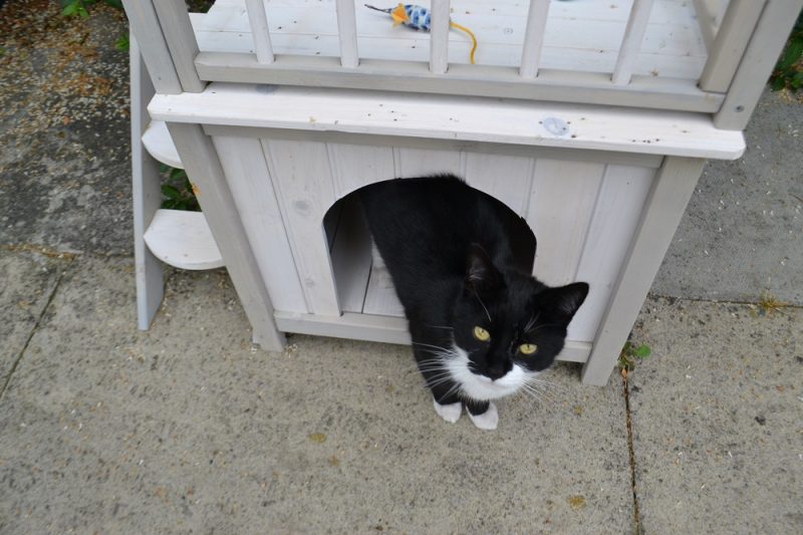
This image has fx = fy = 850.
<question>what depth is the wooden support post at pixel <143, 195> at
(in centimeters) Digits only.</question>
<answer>124.7</answer>
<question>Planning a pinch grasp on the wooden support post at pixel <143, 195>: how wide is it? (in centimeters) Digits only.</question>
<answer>4.2</answer>
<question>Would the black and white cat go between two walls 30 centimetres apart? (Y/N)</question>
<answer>Y</answer>
